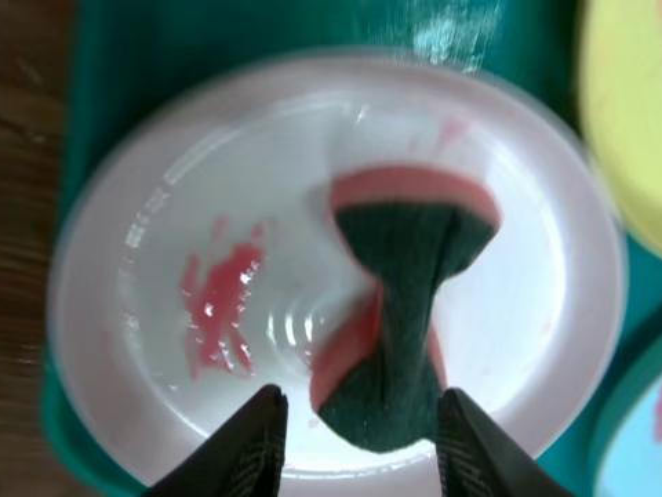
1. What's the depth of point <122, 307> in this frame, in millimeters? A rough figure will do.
153
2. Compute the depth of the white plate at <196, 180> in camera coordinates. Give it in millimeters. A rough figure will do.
139
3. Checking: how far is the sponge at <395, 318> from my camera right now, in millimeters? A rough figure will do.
132
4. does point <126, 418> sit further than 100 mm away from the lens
yes
